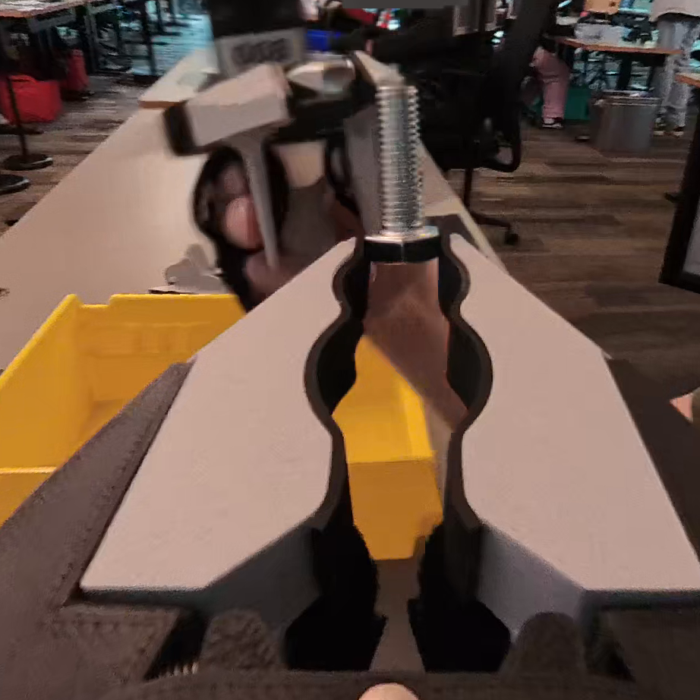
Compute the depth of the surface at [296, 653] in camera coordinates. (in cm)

36.9cm.

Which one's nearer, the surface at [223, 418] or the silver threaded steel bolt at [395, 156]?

The surface at [223, 418].

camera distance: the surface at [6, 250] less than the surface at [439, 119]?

Yes.

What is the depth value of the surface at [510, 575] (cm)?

6.9cm.

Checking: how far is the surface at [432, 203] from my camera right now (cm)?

114.5cm.

